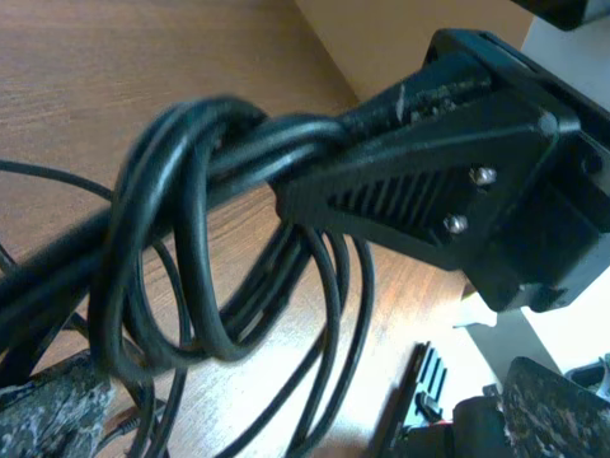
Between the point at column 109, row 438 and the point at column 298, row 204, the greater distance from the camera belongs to the point at column 109, row 438.
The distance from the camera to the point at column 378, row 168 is 12.2 centimetres.
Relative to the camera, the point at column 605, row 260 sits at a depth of 12.5 centimetres.
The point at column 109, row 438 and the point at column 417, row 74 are 32.3 centimetres apart.
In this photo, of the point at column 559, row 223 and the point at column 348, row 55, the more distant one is the point at column 348, row 55.
